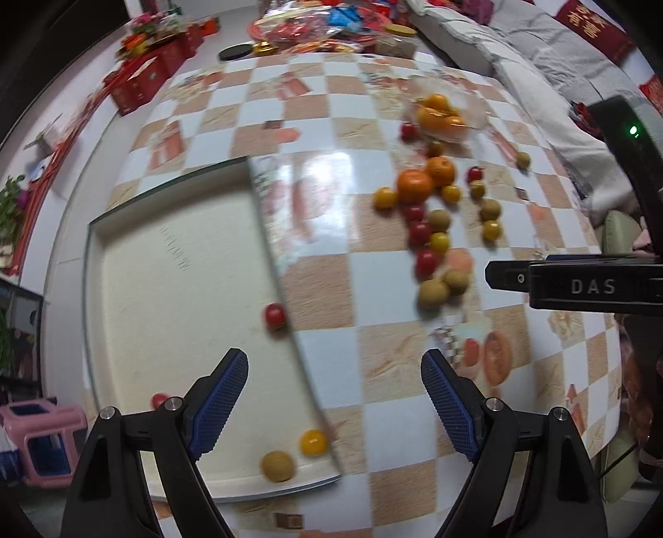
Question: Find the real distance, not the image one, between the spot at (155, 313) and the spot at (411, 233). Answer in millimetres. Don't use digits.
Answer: Two hundred fifty-one millimetres

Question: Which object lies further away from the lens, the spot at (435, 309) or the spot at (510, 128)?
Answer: The spot at (510, 128)

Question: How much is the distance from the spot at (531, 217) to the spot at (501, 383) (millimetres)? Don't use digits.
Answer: Two hundred nineteen millimetres

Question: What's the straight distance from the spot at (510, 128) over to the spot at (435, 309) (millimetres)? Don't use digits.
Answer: Three hundred eighty-seven millimetres

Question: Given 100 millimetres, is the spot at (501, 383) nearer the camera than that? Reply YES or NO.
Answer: NO

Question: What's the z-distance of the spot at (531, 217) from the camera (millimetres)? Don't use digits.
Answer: Two hundred fifty-eight millimetres

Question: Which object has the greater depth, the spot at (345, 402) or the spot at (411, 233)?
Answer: The spot at (411, 233)

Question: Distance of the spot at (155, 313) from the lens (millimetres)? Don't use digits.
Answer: One hundred ninety-seven millimetres

